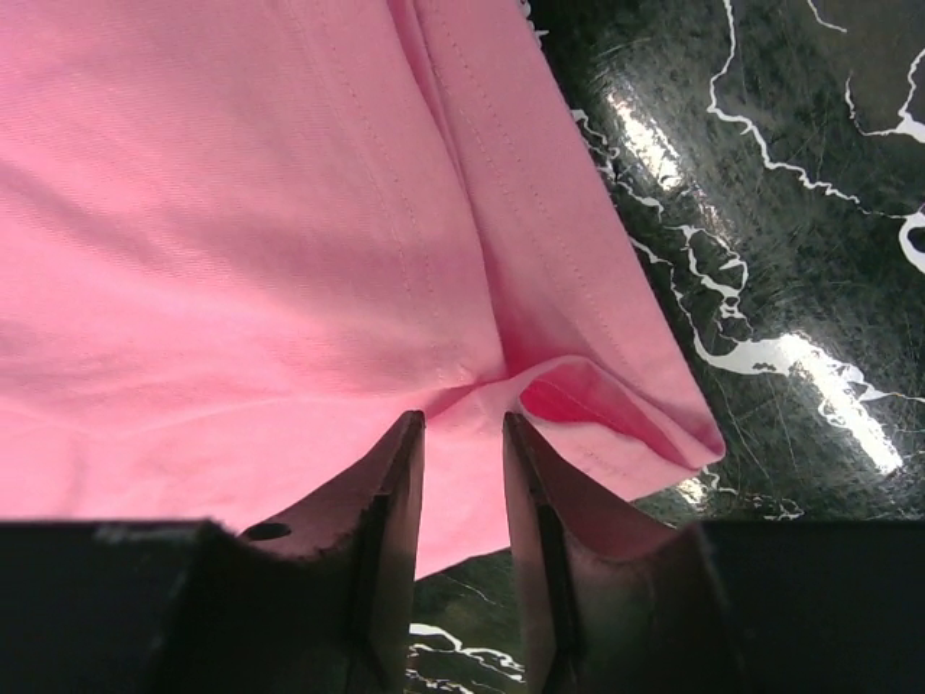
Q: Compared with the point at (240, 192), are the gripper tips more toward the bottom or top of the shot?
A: The gripper tips are closer to the bottom edge than the point at (240, 192).
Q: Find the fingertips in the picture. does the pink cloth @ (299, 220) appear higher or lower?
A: In the picture, the pink cloth @ (299, 220) appears higher than the fingertips.
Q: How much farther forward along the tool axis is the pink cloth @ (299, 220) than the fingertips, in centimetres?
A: Around 3.9 centimetres forward.
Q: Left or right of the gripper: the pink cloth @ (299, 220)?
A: Hmm, left.
